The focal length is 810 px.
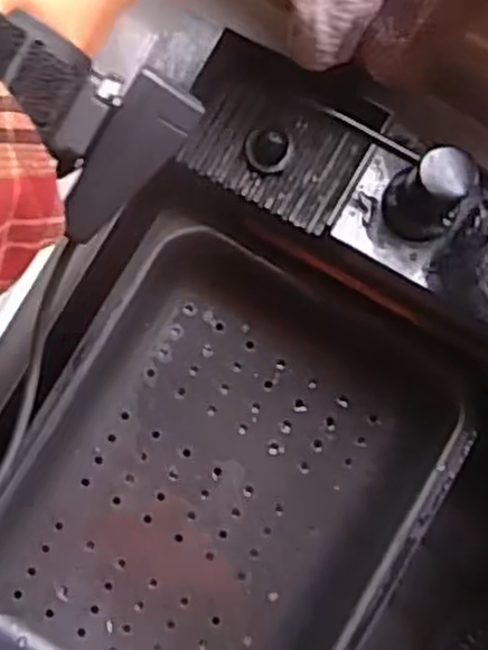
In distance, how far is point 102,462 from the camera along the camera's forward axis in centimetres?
60.2

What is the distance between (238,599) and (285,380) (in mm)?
166

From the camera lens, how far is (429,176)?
1.313 feet

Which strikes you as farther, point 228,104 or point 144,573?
point 144,573

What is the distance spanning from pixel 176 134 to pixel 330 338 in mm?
330

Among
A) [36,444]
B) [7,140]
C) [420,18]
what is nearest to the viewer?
[7,140]

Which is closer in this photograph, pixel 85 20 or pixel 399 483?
pixel 85 20

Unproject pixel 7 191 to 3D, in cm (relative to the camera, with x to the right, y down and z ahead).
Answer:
(-7.8, -4.4, 26.1)

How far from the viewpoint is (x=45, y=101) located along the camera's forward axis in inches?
10.27

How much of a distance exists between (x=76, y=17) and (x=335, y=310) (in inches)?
13.94

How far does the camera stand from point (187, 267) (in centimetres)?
61.2

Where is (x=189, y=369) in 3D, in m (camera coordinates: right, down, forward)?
(-0.042, 0.034, 0.613)

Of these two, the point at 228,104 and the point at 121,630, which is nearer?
the point at 228,104

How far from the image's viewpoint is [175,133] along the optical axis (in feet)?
0.990

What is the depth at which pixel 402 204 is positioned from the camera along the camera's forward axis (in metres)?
0.449

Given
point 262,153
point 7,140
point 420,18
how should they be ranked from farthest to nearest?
point 262,153, point 420,18, point 7,140

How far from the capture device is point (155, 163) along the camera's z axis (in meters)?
0.304

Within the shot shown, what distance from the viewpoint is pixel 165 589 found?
600mm

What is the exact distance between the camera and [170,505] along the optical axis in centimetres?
60.6

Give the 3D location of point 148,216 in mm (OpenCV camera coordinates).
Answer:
(-64, -72, 534)

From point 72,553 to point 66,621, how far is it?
4.9cm

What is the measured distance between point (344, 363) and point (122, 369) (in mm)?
167

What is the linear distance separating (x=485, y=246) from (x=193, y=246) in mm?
225
